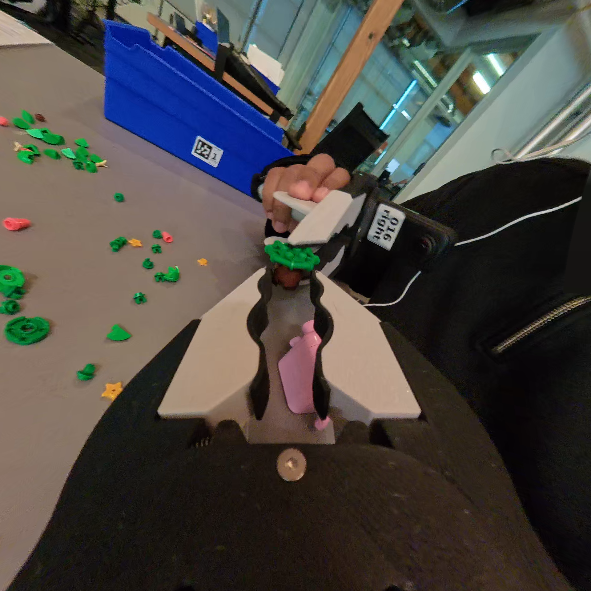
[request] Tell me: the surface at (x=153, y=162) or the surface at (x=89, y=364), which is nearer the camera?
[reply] surface at (x=89, y=364)
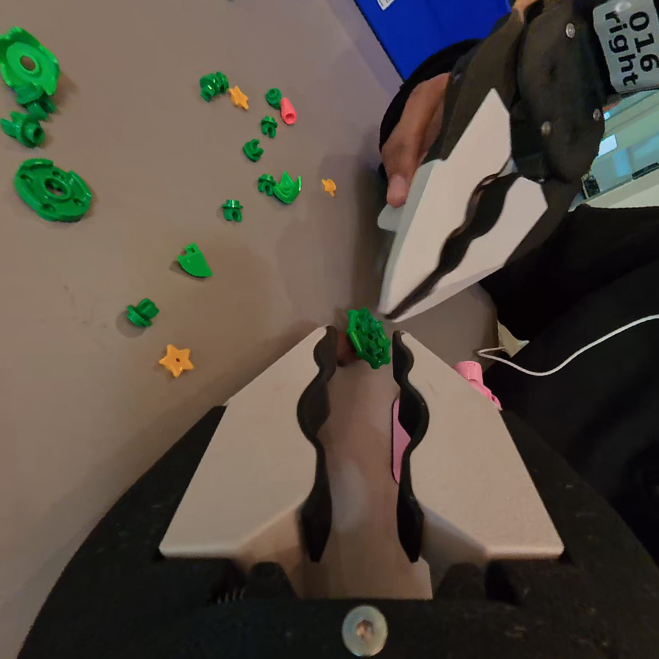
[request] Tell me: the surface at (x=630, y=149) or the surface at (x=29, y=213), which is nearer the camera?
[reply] surface at (x=29, y=213)
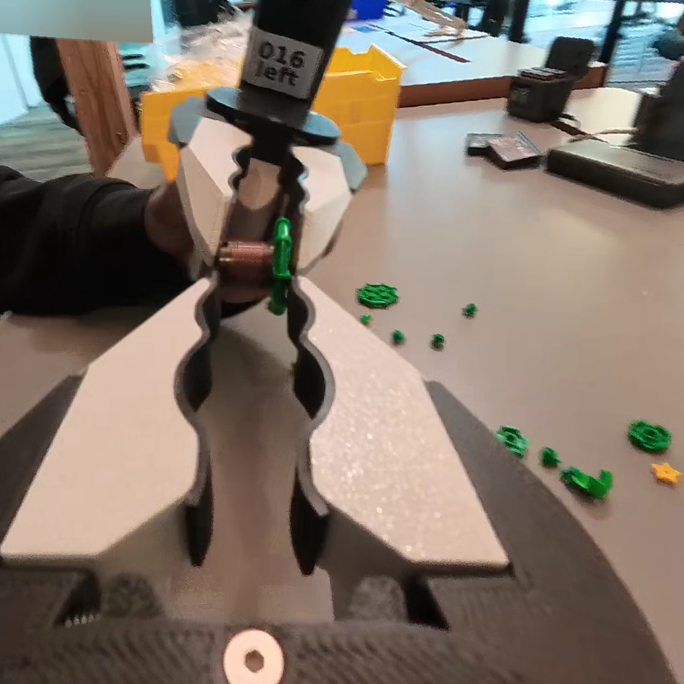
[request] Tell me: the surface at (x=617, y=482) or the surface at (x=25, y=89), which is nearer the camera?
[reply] surface at (x=617, y=482)
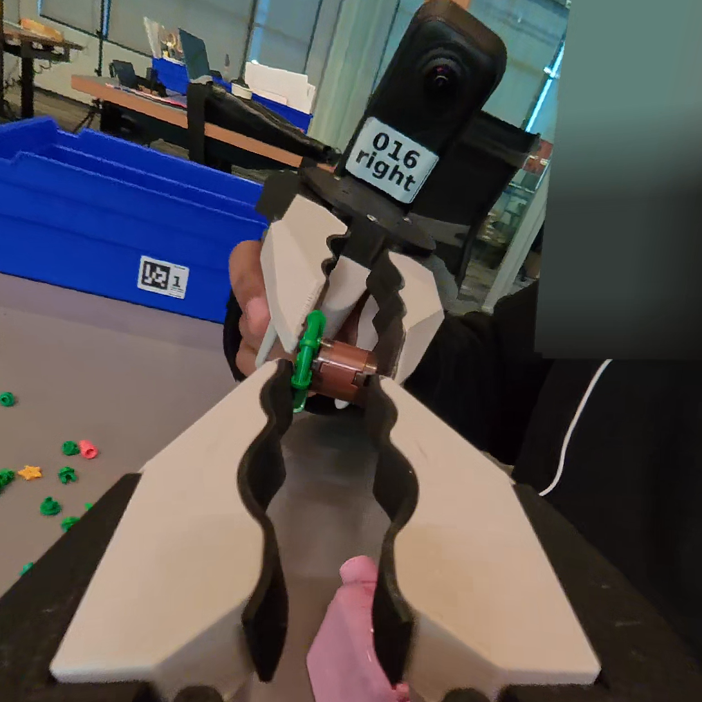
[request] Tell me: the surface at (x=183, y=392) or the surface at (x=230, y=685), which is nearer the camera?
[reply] surface at (x=230, y=685)
